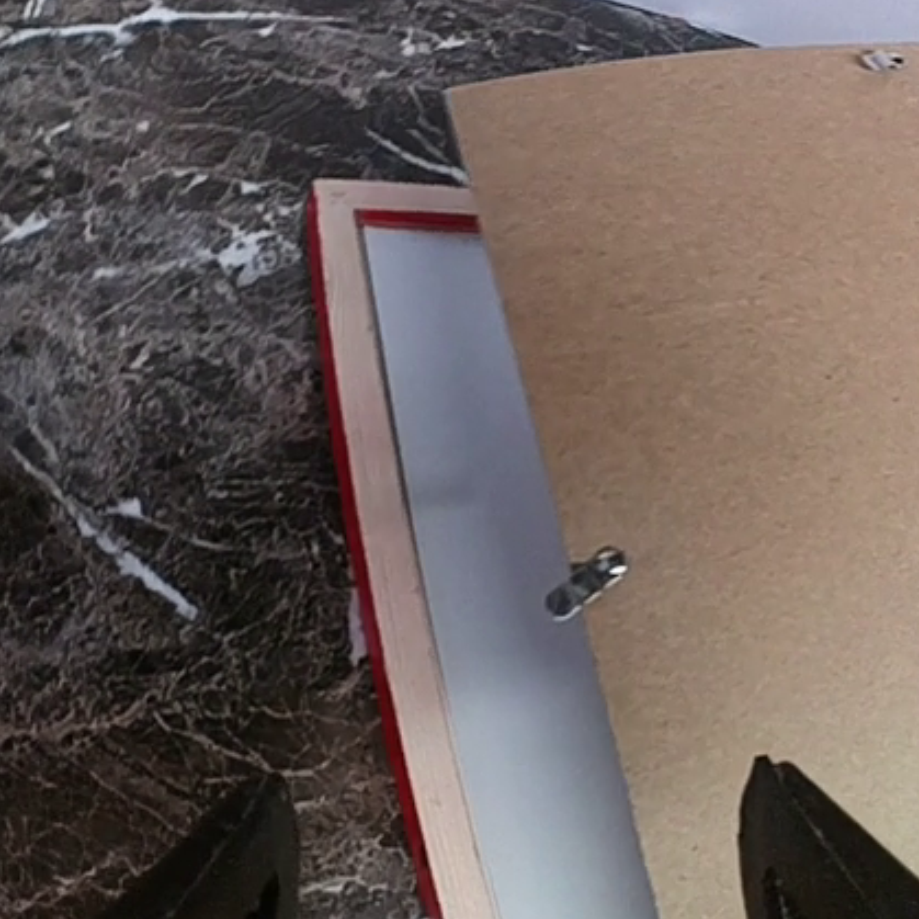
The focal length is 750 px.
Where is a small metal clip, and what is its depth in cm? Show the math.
Pixel: (593, 575)
Edges: (548, 609), (621, 553)
Apparent size = √((621 − 548)² + (609 − 553)²) = 92 px
Real size ≈ 2.2 cm
Depth = focal length × real size ÷ apparent size = 750 × 2.2 ÷ 92 = 17.9 cm
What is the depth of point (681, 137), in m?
0.21
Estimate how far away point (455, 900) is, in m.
0.19
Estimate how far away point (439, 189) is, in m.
0.31
